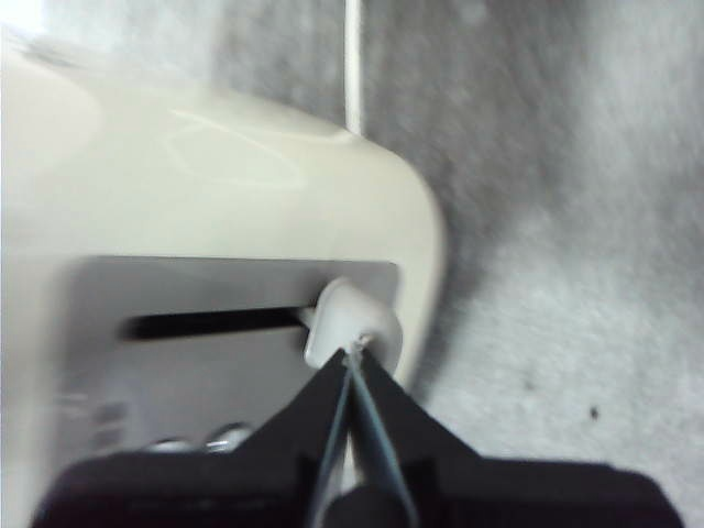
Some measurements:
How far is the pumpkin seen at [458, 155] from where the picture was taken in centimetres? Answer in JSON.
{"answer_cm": null}
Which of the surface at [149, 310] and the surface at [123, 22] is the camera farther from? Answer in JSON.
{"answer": "surface at [123, 22]"}
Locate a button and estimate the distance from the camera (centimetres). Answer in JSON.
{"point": [347, 319], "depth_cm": 14.2}
